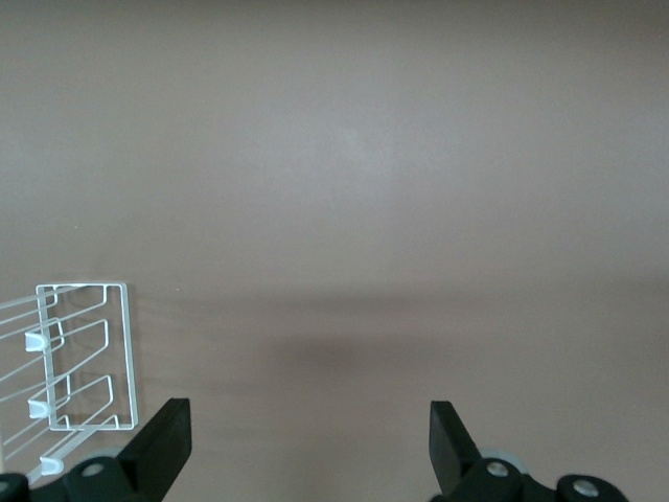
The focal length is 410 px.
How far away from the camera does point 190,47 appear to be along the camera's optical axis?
0.551 meters

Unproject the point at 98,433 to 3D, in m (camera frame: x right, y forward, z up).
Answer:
(-0.366, 0.615, -0.273)

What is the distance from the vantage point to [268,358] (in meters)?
0.591

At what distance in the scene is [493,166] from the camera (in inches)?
21.64

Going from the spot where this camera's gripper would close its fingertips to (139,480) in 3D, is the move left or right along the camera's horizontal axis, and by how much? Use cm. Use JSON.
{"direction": "left", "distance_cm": 4.8}

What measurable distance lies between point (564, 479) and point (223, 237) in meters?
0.529

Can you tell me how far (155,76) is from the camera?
55.7 centimetres

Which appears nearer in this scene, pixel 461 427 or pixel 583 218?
pixel 461 427

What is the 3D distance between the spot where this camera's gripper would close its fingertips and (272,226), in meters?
0.428

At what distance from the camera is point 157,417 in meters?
0.138

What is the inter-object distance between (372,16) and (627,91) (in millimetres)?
353

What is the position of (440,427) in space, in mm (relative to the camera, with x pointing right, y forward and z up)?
(35, 137, -58)

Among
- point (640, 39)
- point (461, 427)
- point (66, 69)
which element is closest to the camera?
point (461, 427)

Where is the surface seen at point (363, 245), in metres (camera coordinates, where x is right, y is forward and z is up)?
(0.036, 0.568, 0.014)

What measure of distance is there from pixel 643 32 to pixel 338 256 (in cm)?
49.4

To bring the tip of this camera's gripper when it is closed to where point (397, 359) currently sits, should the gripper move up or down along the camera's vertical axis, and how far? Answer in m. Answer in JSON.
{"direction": "down", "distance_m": 0.087}

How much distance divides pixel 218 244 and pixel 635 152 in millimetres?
583

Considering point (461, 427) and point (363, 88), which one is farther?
point (363, 88)

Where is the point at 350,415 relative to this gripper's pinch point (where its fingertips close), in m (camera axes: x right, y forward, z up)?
(0.029, 0.430, -0.173)

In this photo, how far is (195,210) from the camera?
574 millimetres

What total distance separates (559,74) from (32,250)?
0.781m

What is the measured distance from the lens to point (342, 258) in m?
0.571

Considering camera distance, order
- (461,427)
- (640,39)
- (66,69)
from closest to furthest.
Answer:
1. (461,427)
2. (640,39)
3. (66,69)

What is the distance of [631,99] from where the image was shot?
533mm

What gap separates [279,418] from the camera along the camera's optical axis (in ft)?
1.966

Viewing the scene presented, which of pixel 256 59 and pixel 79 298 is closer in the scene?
pixel 256 59

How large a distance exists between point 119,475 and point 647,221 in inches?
26.01
